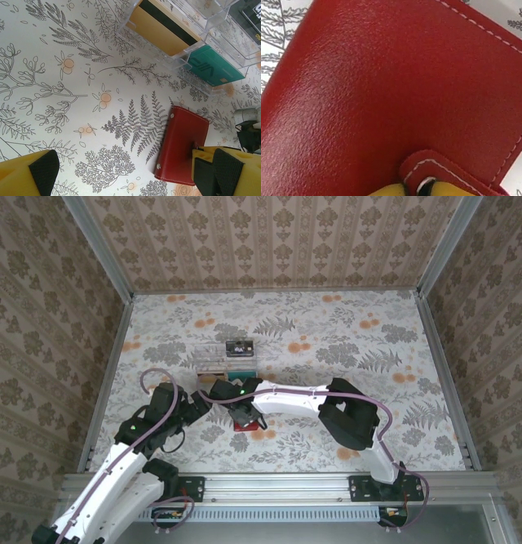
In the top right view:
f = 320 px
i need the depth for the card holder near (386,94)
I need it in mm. 91 millimeters
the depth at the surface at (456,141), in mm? 95 millimeters
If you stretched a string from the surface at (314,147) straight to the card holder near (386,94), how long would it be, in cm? 2.5 centimeters
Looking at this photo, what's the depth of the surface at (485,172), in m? 0.098 meters
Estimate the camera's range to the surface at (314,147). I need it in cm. 9.2 centimeters
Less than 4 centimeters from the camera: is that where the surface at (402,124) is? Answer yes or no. no
